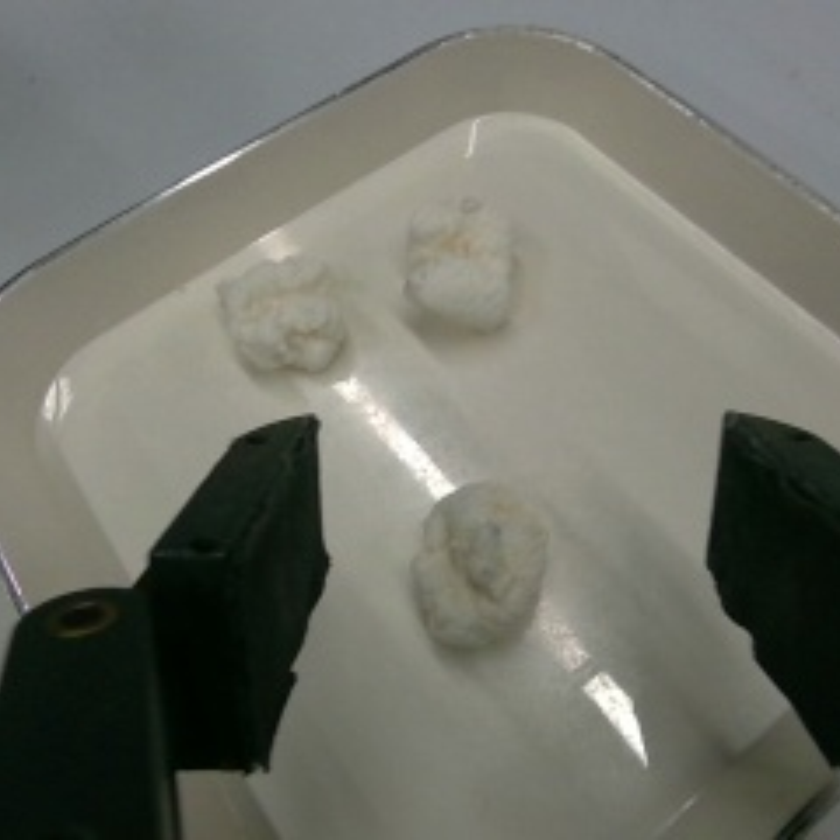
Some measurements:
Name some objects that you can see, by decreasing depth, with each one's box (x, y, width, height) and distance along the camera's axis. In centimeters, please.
- white cotton ball: [406, 200, 108, 132]; 14.1 cm
- white cotton ball: [217, 259, 129, 112]; 14.0 cm
- white cotton ball: [413, 483, 133, 165]; 11.3 cm

